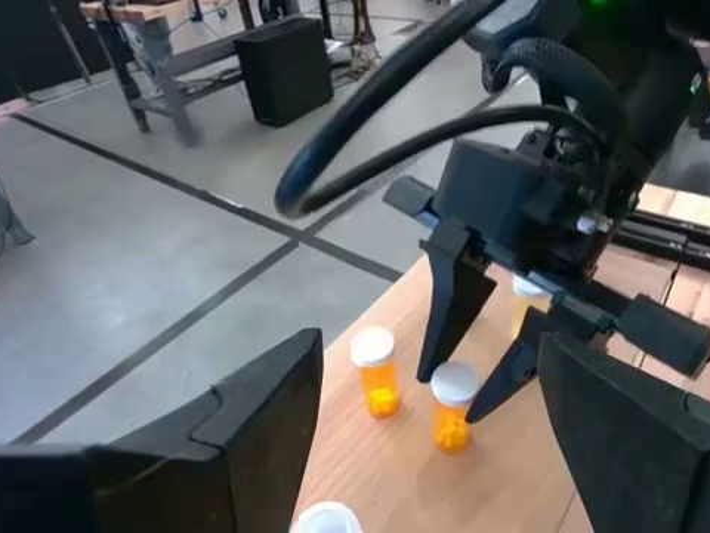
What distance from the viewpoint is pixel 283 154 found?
10.105ft

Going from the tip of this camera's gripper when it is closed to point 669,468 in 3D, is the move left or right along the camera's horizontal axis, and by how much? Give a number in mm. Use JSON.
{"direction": "right", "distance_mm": 23}

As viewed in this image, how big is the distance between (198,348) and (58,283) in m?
0.930

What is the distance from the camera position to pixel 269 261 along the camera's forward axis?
2.216 metres

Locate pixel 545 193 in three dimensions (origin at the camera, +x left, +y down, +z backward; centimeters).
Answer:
(-8.1, -3.1, -19.8)

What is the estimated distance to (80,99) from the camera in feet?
14.711

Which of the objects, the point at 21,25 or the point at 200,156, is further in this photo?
the point at 21,25

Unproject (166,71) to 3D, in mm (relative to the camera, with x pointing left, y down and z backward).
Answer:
(1192, -1237, -3155)

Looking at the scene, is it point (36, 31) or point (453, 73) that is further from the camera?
point (36, 31)

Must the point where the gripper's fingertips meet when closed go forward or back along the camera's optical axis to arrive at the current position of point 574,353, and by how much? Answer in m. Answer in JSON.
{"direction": "back", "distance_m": 0.020}

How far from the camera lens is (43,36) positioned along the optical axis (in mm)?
4388

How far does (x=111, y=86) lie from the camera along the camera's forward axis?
184.75 inches

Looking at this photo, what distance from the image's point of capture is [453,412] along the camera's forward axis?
269 mm

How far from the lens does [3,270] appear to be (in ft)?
8.042

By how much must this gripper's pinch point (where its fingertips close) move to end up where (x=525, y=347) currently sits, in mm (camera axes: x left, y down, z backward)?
(-71, 23, -139)

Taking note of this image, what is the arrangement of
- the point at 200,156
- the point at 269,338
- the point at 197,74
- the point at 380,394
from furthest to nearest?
the point at 197,74 > the point at 200,156 > the point at 269,338 > the point at 380,394

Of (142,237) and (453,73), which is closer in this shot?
(142,237)

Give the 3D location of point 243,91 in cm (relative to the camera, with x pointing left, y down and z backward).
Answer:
(91.9, -145.6, -407.7)

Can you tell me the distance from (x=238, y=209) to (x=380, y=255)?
915 mm

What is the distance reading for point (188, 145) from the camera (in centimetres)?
335.9

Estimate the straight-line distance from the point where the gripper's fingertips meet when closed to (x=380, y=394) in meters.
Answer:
0.208

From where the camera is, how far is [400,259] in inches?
81.98

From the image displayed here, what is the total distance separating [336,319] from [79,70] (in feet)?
14.038

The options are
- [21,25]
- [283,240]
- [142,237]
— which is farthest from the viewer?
[21,25]

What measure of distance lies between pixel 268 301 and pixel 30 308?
1063 millimetres

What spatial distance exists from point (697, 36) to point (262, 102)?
347.1 centimetres

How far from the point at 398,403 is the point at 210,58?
3526 mm
